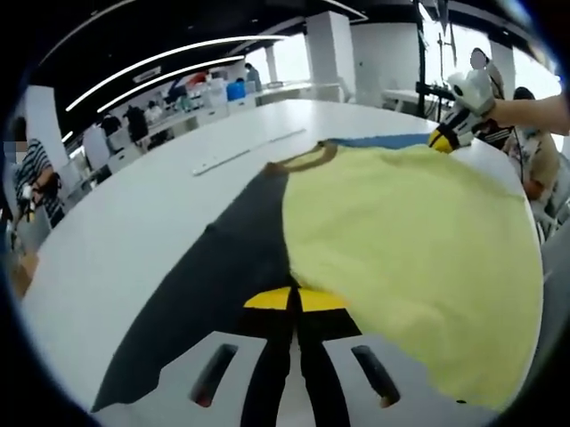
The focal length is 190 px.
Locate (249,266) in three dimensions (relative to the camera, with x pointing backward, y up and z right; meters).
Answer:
(-0.157, -0.050, -0.038)

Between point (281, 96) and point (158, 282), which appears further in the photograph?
point (281, 96)

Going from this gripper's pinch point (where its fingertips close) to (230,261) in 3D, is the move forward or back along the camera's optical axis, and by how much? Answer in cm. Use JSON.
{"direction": "forward", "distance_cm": 4.0}

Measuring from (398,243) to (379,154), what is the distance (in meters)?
0.182

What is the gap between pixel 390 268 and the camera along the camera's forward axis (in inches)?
5.25

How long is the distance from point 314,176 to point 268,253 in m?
0.134

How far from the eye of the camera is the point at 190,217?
22.7 cm

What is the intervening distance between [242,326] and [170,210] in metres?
0.251

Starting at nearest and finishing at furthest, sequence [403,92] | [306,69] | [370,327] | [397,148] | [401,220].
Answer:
[370,327] → [401,220] → [397,148] → [403,92] → [306,69]

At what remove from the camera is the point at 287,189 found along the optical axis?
23.9 cm

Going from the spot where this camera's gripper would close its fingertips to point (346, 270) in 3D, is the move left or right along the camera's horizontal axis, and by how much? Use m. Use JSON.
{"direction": "right", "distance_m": 0.046}

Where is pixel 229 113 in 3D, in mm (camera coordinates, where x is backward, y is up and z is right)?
(-1974, 1159, -765)

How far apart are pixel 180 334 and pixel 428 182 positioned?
12.98 inches

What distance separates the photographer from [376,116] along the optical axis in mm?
515

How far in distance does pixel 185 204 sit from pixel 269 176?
13.7 cm

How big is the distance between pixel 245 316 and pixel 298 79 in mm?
5377

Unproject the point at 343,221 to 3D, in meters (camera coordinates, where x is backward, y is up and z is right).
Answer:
(-0.183, -0.012, 0.050)

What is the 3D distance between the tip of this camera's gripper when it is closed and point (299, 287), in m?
0.015

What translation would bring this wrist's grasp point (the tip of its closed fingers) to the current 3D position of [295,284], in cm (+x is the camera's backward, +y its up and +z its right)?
(-1.3, -0.7, 0.4)

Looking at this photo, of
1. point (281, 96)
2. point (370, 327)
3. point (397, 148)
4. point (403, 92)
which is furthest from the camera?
point (281, 96)

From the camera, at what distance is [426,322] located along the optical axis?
0.091 meters

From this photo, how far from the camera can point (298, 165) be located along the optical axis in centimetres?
29.0

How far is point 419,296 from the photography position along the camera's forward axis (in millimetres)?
108

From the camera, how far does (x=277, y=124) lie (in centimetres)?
53.1

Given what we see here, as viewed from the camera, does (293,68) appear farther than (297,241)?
Yes

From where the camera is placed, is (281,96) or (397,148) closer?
(397,148)

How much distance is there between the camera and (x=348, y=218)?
0.606 feet
